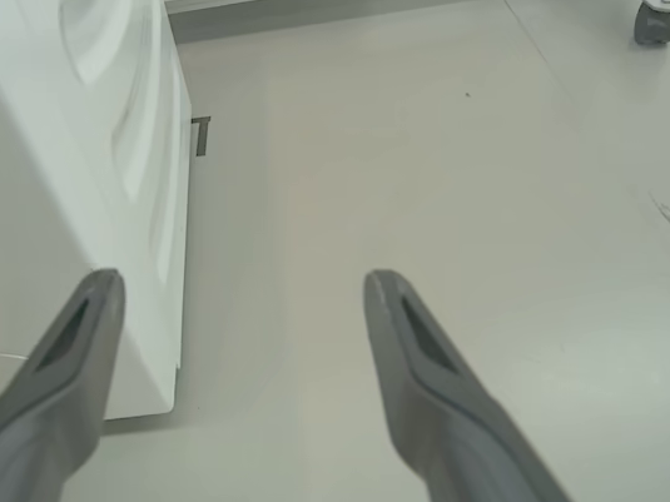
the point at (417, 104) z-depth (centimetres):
78
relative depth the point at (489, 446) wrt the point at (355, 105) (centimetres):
-70
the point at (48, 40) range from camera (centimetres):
32
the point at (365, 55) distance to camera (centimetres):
86
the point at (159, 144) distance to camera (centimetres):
56
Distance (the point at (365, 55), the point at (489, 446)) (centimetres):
83
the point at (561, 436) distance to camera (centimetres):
48
